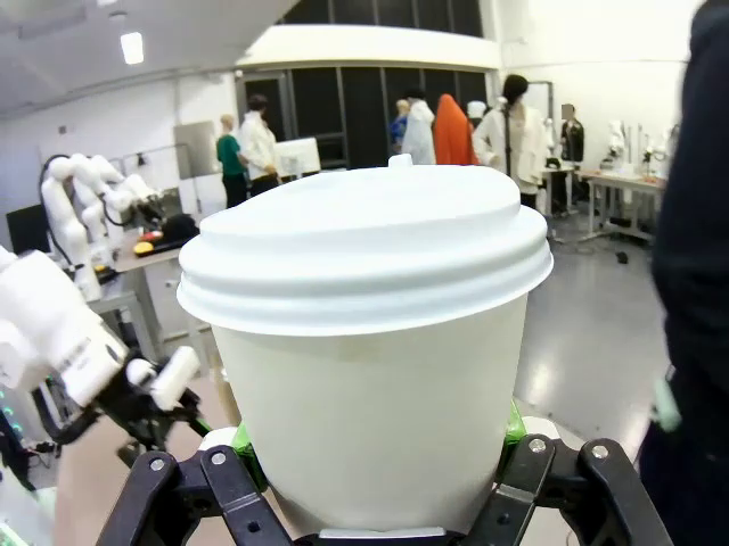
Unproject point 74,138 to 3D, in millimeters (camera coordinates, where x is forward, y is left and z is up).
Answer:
(4482, 3979, 1991)

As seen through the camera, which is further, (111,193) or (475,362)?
(111,193)

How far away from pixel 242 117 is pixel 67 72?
284.4cm

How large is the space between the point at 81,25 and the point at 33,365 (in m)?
3.231

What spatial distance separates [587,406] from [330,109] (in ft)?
18.379

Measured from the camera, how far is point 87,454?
0.601 metres

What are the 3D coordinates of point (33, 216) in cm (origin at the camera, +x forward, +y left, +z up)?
(212.2, 220.7, 44.2)

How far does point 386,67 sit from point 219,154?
137.83 inches

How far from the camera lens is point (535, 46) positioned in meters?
5.566

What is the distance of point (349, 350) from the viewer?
0.215 ft

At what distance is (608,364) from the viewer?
2.193 meters

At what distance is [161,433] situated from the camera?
17.09 inches

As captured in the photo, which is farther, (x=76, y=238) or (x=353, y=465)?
(x=76, y=238)

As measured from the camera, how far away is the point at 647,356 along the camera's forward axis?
2188 mm

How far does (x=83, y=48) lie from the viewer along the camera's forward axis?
2.687m

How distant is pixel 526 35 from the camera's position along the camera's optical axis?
18.564 ft

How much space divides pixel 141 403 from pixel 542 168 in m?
3.146

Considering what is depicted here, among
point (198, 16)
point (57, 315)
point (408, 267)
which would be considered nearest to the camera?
point (408, 267)

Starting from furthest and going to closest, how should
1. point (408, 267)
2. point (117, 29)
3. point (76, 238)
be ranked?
point (117, 29), point (76, 238), point (408, 267)

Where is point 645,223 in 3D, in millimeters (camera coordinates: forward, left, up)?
(4391, -3565, 753)

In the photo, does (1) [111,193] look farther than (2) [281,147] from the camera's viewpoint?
No

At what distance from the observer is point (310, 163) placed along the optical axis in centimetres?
469.0

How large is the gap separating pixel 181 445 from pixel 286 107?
599.9 cm
